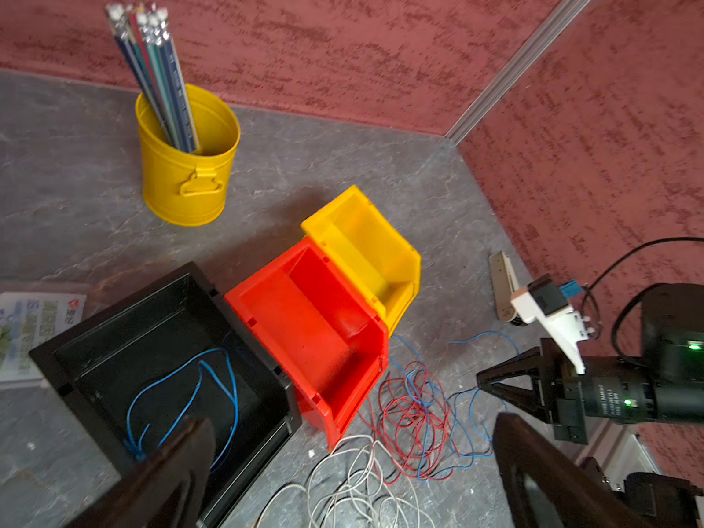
> am i right that the black bin near 125,315 is further from camera than the surface at 184,197
Write 1 for yes and 0 for no.
0
> What's the front-to-back distance from the surface at 691,335 to the surface at 495,134, relative to the camera? Use a full sentence.
With the surface at 691,335 set to zero depth, the surface at 495,134 sits at 0.564 m.
> Which one is deeper in the image, the surface at 202,60 or the surface at 253,476? Use a full sentence.
Of the surface at 253,476 and the surface at 202,60, the one sitting further away is the surface at 202,60.
> What's the depth to the surface at 214,326? Tell me briefly.
The surface at 214,326 sits 0.298 m from the camera.
